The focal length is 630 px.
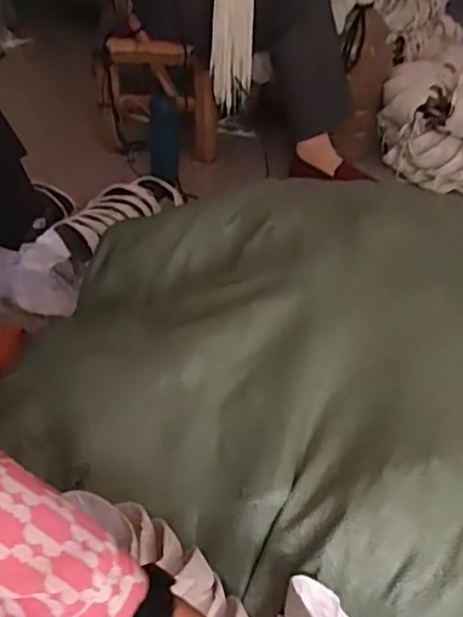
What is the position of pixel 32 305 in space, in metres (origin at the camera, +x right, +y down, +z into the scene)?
(-0.373, -0.003, 1.183)

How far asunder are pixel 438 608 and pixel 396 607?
3.9 centimetres

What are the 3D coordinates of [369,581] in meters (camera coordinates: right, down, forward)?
(0.133, 0.263, 0.586)

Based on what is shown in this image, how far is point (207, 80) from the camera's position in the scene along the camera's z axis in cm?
151.1

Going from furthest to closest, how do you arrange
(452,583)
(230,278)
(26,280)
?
(26,280), (230,278), (452,583)

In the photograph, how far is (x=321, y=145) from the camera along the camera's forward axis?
5.010 feet

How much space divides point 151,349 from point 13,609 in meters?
0.454

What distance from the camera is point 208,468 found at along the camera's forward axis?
67.0 centimetres

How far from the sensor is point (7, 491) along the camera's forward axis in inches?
12.33

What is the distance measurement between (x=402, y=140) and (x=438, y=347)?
0.992 metres

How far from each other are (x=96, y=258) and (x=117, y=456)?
16.79 inches

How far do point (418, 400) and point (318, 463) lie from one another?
0.133 m

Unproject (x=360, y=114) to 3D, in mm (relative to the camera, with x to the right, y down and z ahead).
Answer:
(310, -461, 1628)

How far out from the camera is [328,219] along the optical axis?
86.9 centimetres

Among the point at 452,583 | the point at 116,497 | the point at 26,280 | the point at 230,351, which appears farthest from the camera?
the point at 26,280

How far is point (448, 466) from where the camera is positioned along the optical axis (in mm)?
605

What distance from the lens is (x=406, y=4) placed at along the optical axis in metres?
1.837

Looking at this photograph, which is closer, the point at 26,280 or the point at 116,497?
the point at 116,497

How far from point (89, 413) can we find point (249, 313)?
0.225 meters

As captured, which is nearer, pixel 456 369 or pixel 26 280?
pixel 456 369

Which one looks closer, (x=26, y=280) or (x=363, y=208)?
(x=363, y=208)

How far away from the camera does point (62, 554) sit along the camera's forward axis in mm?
323

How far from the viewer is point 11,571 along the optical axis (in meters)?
0.304
